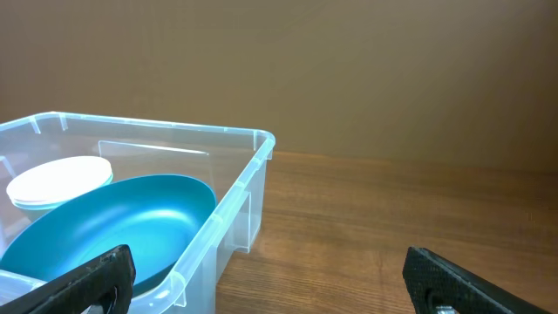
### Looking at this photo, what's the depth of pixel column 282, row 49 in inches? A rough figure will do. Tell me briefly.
That's 22 inches.

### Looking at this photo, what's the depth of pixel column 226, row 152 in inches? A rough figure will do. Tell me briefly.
That's 16 inches.

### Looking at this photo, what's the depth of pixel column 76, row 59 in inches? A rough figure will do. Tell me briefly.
That's 25 inches.

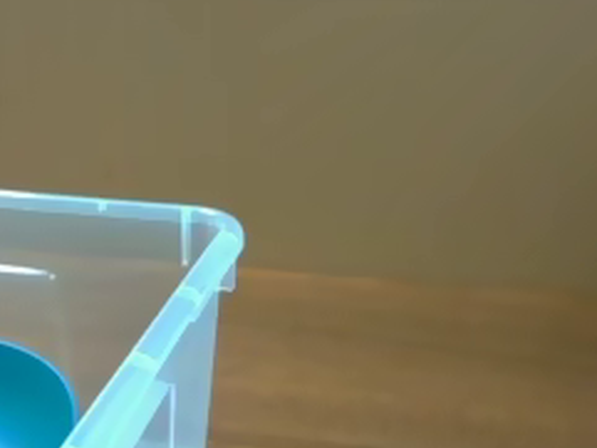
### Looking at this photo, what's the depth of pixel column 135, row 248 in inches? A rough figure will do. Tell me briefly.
That's 15 inches.

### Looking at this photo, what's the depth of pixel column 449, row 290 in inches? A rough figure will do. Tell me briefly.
That's 25 inches.

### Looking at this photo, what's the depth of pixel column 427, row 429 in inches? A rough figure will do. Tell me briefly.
That's 18 inches.

